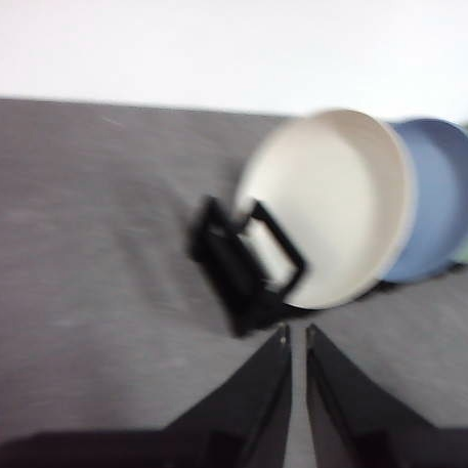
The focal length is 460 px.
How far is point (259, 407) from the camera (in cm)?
8.6
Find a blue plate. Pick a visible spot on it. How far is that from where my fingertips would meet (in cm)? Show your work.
Where the fingertips would meet: at (302, 358), depth ≈ 12.3 cm
Blue plate: at (451, 169), depth ≈ 52.3 cm
Ahead = object depth - fingertip depth = 52.3 - 12.3 = 40.0 cm
Right of the fingertips ≈ 17.0 cm
Down from the fingertips ≈ -11.6 cm
Total distance = √(ahead² + right² + down²) = √(40.0² + 17.0² + (-11.6)²) = 45.0 cm
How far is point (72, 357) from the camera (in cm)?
36.4
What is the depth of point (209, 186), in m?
0.603
